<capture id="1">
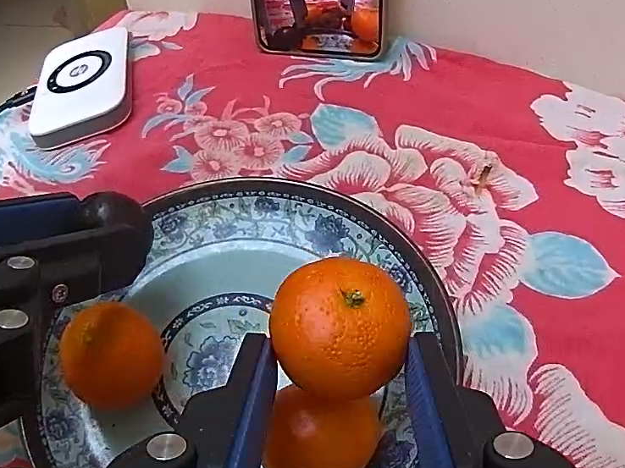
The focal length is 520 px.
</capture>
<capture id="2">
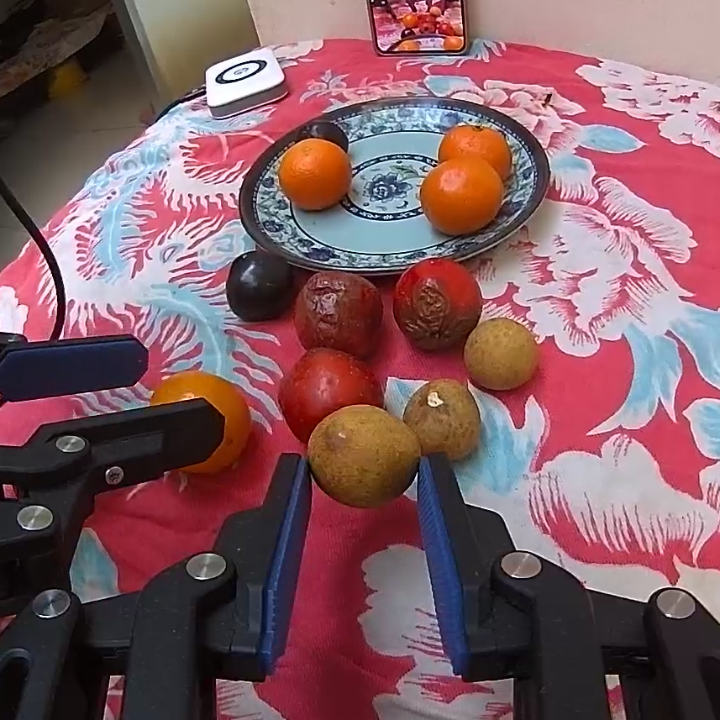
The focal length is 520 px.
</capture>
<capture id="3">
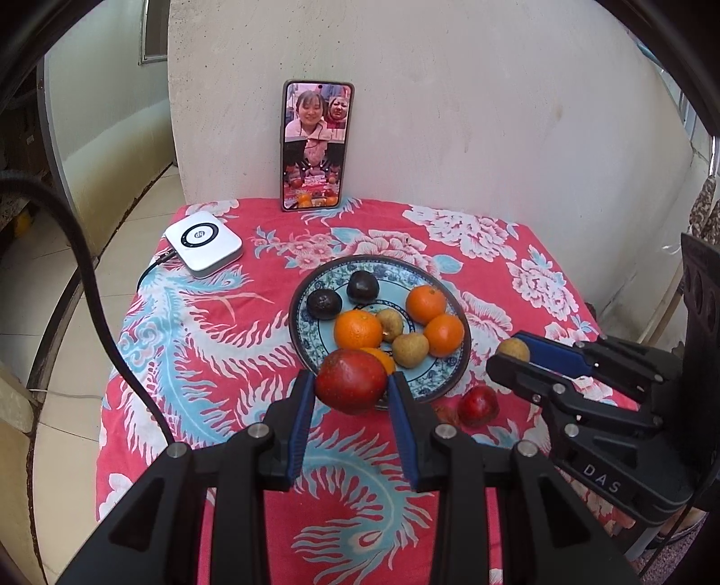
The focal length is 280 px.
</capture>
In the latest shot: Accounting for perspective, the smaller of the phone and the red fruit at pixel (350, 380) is the red fruit.
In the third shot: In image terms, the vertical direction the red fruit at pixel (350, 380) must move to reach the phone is up.
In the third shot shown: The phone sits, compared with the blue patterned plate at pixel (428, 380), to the left in the photo.
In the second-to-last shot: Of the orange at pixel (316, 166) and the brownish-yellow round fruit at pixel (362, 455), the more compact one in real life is the brownish-yellow round fruit.
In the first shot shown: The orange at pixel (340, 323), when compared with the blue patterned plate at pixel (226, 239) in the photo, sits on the right.
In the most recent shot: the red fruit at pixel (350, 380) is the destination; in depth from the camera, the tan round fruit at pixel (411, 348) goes closer
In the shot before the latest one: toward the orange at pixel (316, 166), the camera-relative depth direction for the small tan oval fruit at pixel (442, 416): farther
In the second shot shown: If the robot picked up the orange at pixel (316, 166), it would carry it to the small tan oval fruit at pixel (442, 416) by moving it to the right in the frame.
